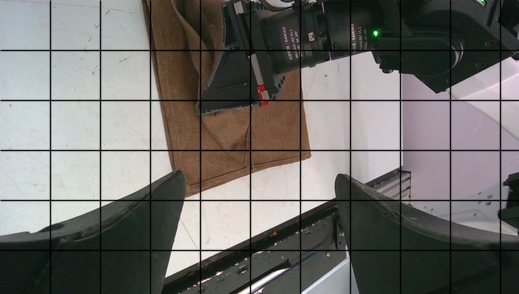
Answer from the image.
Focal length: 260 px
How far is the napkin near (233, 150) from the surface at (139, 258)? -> Approx. 11.0 inches
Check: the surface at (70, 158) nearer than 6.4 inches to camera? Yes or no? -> No
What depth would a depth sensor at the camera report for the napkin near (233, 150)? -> Approx. 14.7 inches
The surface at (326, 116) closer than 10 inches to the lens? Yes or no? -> No
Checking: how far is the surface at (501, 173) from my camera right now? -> Approx. 25.6 inches
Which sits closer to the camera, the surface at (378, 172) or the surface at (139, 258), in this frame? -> The surface at (139, 258)
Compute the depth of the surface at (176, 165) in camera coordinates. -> Approx. 12.7 inches
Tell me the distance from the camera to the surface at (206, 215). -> Approx. 14.0 inches
